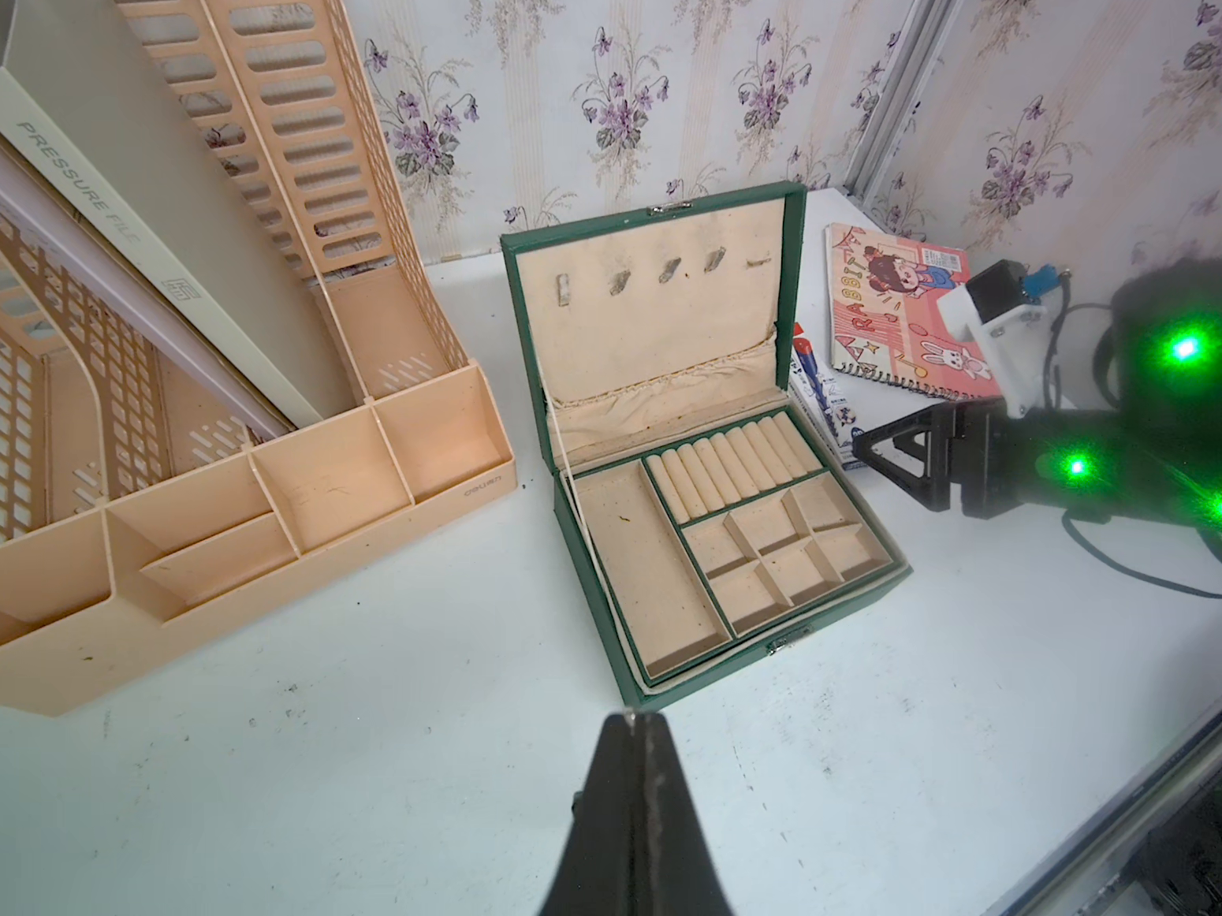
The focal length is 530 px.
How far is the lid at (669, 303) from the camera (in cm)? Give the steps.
Physical size ~ 17.5 cm
Edges: (651, 207), (694, 428)
Size in pixels = sqrt((694 - 651)**2 + (428 - 207)**2) = 225 px
Depth = focal length * physical size / size in pixels = 530 * 17.5 / 225 = 41.2 cm
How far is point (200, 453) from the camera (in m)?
0.453
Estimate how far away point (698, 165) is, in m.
0.743
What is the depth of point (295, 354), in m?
0.388
